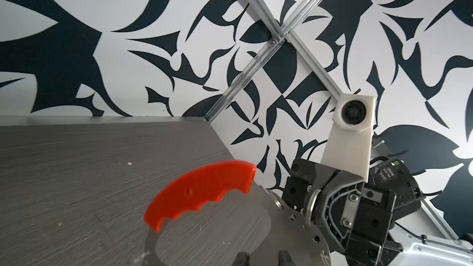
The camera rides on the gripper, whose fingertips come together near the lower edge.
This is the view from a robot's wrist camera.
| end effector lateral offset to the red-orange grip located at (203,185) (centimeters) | left 3.8 |
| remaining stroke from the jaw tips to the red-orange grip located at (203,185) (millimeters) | 45 |
